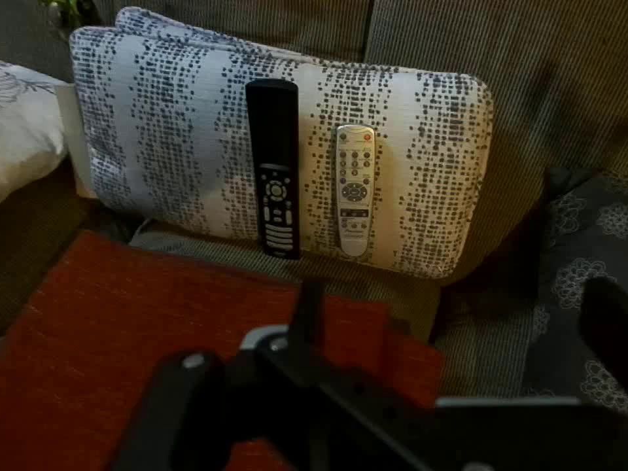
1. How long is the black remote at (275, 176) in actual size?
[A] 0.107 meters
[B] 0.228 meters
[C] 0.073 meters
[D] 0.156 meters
B
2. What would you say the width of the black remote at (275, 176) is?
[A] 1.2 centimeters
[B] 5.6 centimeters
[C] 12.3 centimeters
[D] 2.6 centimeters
B
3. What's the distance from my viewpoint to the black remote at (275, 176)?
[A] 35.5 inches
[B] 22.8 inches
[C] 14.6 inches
B
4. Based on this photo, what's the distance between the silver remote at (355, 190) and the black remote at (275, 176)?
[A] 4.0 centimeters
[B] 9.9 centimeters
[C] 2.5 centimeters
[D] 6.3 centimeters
B
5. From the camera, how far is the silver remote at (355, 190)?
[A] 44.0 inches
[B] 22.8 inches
B
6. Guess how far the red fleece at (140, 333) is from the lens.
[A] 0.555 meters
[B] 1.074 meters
A
